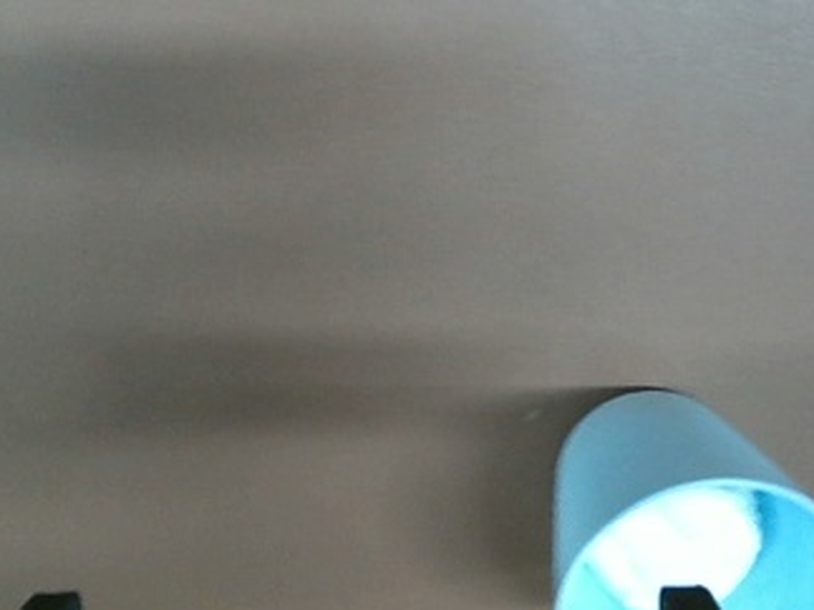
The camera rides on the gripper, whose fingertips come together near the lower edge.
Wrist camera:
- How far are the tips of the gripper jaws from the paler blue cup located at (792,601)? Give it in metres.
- Approx. 0.152 metres.
